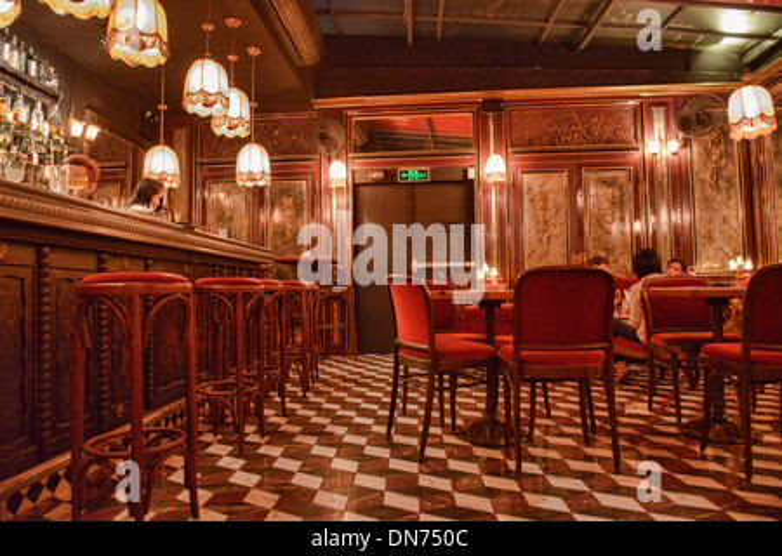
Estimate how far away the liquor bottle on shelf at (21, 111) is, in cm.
331.5
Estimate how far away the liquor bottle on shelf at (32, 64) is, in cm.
459.8
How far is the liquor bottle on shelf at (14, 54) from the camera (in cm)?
432.4
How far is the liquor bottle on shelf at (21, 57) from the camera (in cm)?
444.1
